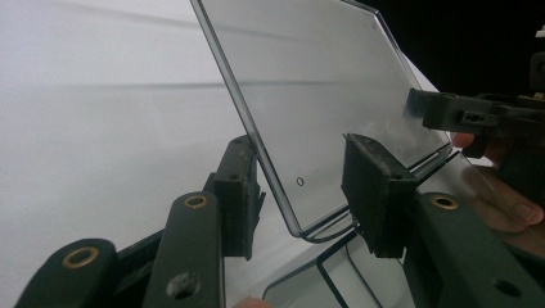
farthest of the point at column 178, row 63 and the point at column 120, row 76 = point at column 178, row 63
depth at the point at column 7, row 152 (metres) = 0.096
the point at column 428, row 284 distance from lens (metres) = 0.063
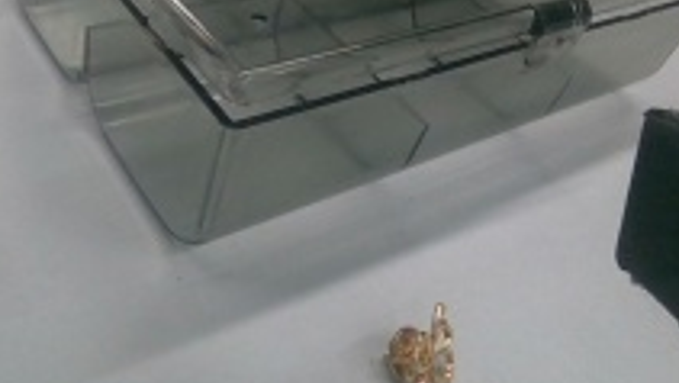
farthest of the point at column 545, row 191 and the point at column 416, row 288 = point at column 545, row 191
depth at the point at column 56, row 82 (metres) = 0.184
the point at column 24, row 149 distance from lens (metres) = 0.164
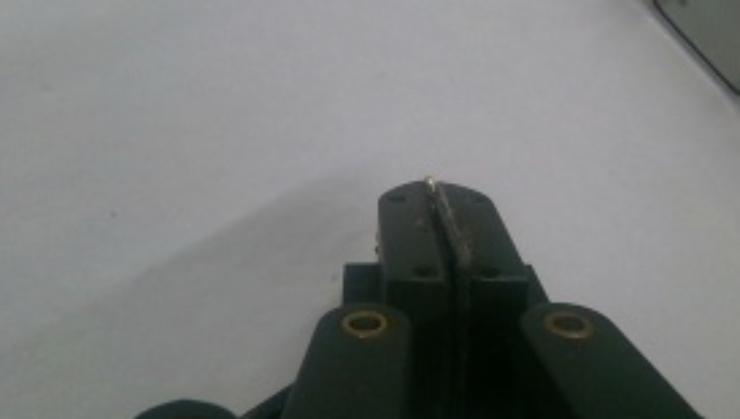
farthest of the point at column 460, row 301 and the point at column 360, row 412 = point at column 460, row 301
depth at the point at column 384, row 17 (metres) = 0.152
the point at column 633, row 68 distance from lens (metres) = 0.169
